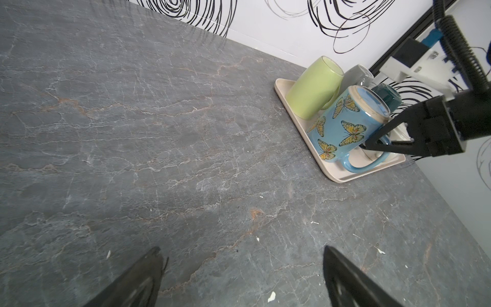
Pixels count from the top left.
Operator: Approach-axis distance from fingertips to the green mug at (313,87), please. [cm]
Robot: Roughly 30.5 centimeters.
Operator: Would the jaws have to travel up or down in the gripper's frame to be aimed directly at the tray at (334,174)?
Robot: You'd move down.
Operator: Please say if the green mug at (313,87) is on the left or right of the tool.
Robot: My answer: right.
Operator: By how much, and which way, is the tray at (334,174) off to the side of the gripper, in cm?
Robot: That's 17.8 centimeters right.
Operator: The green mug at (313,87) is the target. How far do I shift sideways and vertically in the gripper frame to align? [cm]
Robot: You'd move 14.1 centimeters right and 4.5 centimeters up.
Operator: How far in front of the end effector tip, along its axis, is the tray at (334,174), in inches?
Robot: 8.8 inches.
